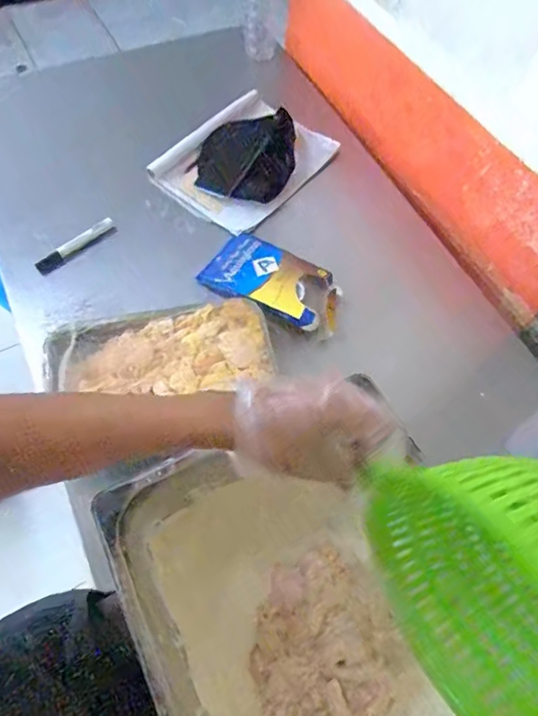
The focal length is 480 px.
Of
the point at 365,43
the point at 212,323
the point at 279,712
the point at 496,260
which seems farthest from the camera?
the point at 496,260

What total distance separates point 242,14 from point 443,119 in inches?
17.99

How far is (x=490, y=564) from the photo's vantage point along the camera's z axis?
0.420 meters

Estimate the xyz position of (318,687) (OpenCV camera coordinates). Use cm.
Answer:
(5.1, 34.1, 49.9)

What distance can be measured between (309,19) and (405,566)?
3.288ft

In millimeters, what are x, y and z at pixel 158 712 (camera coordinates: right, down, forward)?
(-91, 291, 395)

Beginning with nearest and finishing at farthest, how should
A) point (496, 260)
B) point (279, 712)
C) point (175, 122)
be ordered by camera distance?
1. point (279, 712)
2. point (496, 260)
3. point (175, 122)

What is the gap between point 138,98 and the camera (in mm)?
973

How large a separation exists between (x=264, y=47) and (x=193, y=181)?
42.9 cm

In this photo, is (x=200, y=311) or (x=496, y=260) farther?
(x=496, y=260)

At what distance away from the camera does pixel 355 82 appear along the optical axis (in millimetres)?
895

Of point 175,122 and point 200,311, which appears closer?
point 200,311

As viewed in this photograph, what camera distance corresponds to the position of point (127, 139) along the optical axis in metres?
1.008

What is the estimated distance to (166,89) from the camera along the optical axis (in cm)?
101.1

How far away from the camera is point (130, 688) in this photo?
1.282 feet

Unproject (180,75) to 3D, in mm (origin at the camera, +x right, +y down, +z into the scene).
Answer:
(-177, -567, 967)

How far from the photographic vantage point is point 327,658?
1.674 feet

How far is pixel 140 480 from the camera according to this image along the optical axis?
18.96 inches

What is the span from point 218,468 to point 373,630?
9.57 inches

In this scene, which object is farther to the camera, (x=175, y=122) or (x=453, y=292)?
(x=175, y=122)

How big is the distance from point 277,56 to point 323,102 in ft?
0.641

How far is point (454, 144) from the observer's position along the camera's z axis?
2.797 ft

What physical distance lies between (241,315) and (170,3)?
59.6cm
